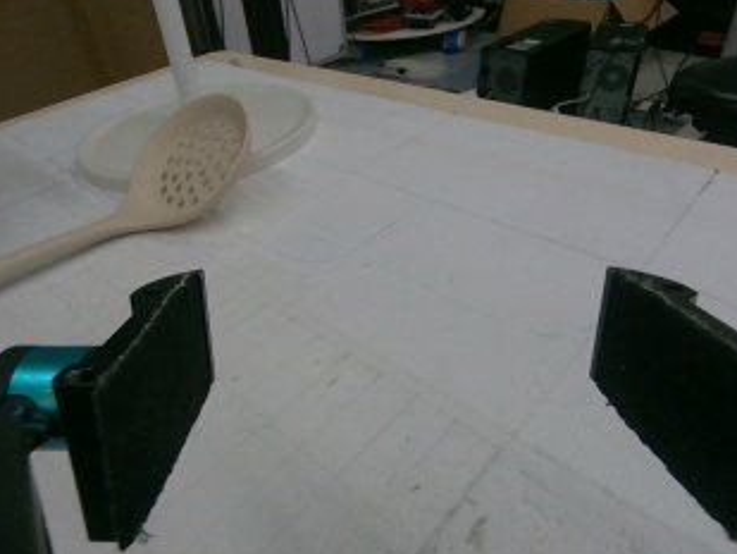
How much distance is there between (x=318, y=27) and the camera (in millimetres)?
2494

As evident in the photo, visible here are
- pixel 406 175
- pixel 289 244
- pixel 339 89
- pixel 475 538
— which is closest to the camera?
pixel 475 538

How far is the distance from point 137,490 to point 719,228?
1.042 feet

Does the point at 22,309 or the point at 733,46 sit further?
the point at 733,46

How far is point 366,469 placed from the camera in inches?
7.50

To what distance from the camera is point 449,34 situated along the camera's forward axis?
2.750m

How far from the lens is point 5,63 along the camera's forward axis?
5.341 ft

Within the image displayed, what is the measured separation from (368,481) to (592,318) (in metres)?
0.129

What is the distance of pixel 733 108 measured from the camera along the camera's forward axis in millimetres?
950

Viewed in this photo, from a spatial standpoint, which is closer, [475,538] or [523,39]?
[475,538]

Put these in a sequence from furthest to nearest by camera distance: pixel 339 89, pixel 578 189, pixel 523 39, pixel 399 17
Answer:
pixel 399 17, pixel 523 39, pixel 339 89, pixel 578 189

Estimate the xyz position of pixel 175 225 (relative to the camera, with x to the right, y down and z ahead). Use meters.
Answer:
(-0.129, -0.034, 0.341)

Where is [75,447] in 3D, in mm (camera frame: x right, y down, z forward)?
(-38, 22, 65)

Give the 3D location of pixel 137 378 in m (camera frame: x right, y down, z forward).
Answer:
(-0.033, 0.015, 0.073)

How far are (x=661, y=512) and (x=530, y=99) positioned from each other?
5.300 ft

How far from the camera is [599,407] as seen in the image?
20.4 centimetres

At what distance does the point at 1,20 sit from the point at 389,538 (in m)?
2.035

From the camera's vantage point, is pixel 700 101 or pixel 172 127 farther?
pixel 700 101

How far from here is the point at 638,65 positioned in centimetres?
155.9

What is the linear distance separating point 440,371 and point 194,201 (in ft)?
0.669

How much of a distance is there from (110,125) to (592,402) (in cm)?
46.5

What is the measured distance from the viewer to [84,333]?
263 mm

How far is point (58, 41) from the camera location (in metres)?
1.716
